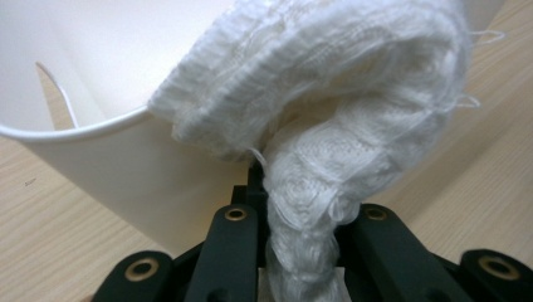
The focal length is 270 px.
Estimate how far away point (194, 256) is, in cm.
6.9
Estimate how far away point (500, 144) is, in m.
0.231
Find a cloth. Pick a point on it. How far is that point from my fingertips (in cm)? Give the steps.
Where the fingertips would meet: at (289, 169), depth: about 11.4 cm
Cloth: at (327, 156), depth: about 6.7 cm
Ahead = object depth - fingertip depth = 6.7 - 11.4 = -4.7 cm
Right of the fingertips: about 0.5 cm
Down from the fingertips: about -0.6 cm
Straight-line distance = sqrt(ahead^2 + right^2 + down^2) = sqrt((-4.7)^2 + 0.5^2 + (-0.6)^2) = 4.8 cm
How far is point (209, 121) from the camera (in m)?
0.070
